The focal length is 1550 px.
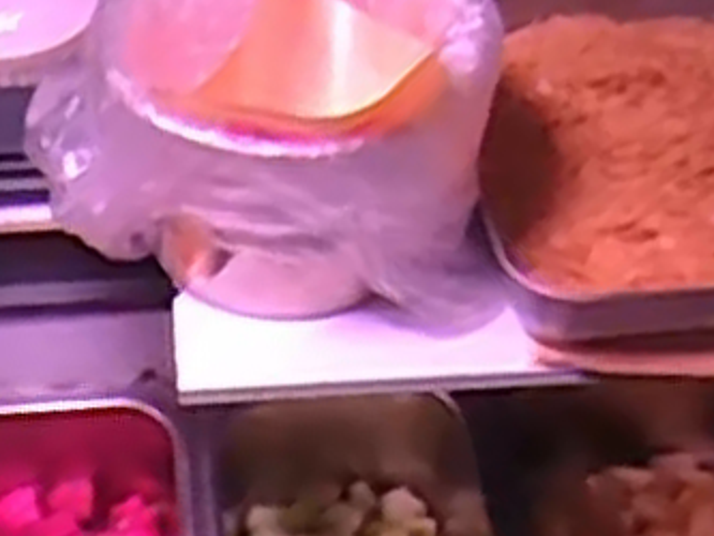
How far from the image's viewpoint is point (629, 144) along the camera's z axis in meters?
0.77

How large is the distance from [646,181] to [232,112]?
0.23 m

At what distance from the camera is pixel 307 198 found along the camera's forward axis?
638 millimetres

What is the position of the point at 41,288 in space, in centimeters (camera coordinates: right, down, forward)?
(-18.3, 1.2, 89.1)

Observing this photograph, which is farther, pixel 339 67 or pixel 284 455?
pixel 284 455

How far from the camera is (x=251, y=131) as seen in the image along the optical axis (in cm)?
61.8

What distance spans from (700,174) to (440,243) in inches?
6.48

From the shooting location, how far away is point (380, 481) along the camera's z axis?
0.94 meters

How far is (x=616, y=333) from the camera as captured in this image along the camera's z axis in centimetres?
68.6

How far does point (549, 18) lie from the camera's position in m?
0.83

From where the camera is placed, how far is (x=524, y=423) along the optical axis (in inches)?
34.21

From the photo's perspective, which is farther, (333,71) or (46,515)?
(46,515)

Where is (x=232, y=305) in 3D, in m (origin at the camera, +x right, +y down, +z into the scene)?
(-0.056, 0.017, 0.694)

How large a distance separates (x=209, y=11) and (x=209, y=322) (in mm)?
143

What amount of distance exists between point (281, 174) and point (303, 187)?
1.2cm

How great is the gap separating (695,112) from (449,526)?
28.9cm

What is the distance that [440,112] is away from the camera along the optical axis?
626mm

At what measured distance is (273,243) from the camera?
0.66 metres

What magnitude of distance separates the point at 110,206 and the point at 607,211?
232mm

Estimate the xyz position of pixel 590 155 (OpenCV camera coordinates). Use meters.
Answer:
(0.113, -0.055, 0.763)
